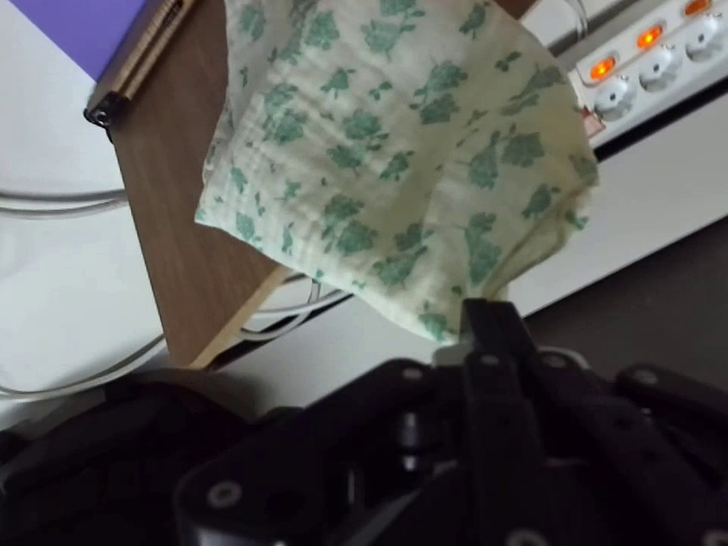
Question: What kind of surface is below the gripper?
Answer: It looks like a white surface with a brown wooden board and some pale cables on it.

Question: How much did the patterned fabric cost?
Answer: I can't tell its price from a photo.

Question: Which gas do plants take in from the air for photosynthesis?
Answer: Carbon dioxide.

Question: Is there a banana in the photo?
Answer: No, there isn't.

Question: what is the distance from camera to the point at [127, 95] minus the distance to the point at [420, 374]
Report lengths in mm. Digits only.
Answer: 298

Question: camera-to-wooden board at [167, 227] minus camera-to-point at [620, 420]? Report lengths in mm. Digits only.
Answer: 259

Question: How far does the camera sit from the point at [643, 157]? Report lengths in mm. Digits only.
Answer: 547

